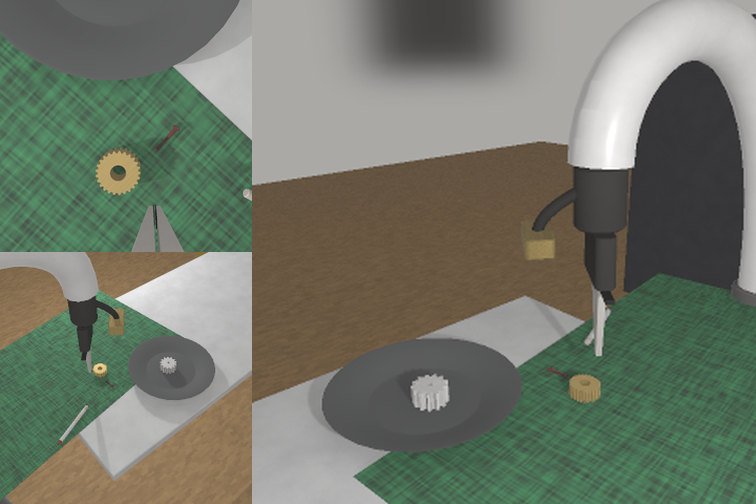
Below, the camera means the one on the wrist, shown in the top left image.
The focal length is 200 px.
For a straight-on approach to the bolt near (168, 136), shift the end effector 1.4 cm right and 5.2 cm up.
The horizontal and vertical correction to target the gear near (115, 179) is 3.4 cm left and 1.6 cm up.
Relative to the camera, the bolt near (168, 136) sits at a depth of 18.0 cm.
